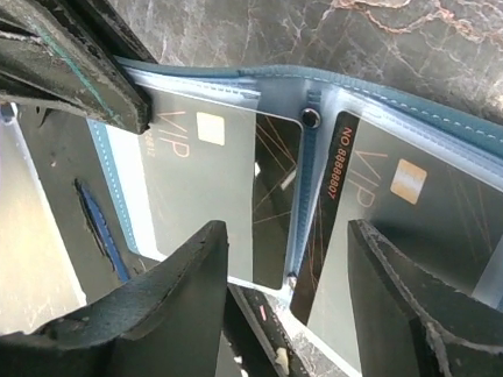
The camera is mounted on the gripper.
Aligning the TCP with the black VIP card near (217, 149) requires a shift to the left.
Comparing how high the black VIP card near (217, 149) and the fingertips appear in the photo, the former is higher.
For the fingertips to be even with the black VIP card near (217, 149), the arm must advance 2 centimeters.
